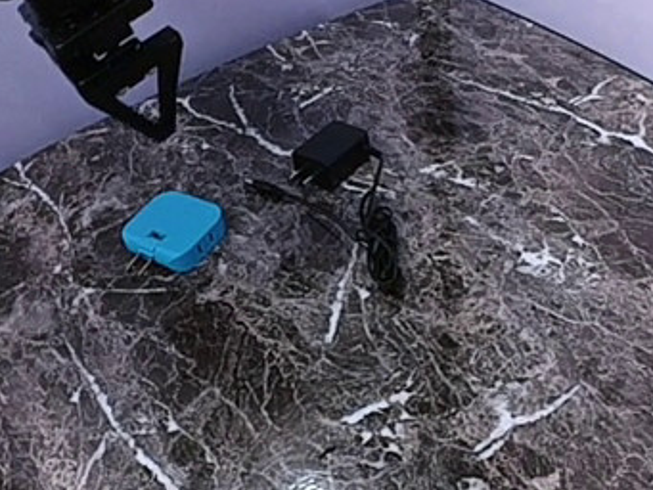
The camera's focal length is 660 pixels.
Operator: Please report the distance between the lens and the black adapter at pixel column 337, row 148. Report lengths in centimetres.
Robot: 46.5
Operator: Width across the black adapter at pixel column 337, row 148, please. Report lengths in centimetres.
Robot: 3.8
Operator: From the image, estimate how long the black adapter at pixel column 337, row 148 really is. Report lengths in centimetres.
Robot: 5.8
